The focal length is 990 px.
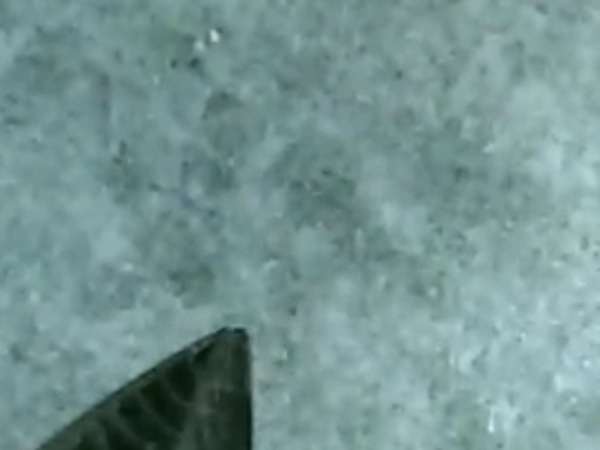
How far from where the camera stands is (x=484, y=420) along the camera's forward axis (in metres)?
0.163

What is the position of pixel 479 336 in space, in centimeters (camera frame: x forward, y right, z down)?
(16.3, 2.9, 1.8)

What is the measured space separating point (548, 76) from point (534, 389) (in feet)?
0.171

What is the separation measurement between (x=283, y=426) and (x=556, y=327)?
4.8cm

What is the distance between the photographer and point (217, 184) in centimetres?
15.3

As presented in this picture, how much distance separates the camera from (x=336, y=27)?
0.157 metres

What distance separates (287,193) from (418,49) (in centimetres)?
3.2

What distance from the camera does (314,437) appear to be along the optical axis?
0.157 meters

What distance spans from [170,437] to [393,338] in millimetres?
58

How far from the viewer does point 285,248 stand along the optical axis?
156mm

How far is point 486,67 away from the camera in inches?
6.42

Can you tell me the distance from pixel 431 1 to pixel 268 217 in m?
0.045

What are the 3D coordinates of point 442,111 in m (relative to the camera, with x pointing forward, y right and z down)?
(0.161, 0.023, -0.019)

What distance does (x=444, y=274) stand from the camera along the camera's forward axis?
0.161m

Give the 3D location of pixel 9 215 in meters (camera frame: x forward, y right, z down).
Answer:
(0.146, -0.042, -0.002)

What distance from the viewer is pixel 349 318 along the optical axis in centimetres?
15.8

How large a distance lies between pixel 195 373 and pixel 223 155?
4.4 cm

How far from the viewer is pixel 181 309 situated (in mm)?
152
